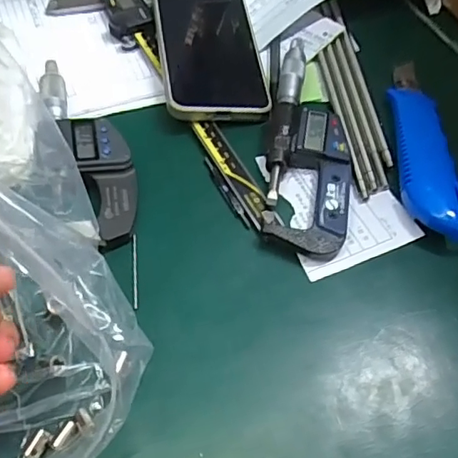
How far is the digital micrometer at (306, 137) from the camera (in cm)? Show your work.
Endpoints: (302, 42), (288, 244)
Actual span ≈ 13.6 cm
Span in pixels = sqrt((302 - 288)^2 + (244 - 42)^2) = 202 px
Focal length ≈ 550 px
Depth = focal length * actual span / span in pixels = 550 * 13.6 / 202 = 37.0 cm
